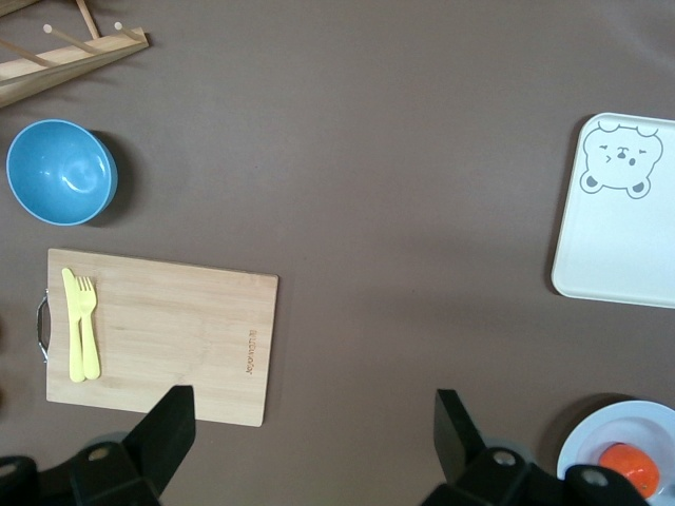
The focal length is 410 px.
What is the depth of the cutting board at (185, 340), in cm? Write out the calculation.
True size ≈ 32.4 cm
Edge pixels: (50, 324), (269, 351)
Apparent size = sqrt((269 - 50)^2 + (351 - 324)^2) = 221 px
Depth = focal length * true size / apparent size = 410 * 32.4 / 221 = 60.1 cm
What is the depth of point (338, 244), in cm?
59.8
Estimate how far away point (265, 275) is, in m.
0.59
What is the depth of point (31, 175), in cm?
53.8
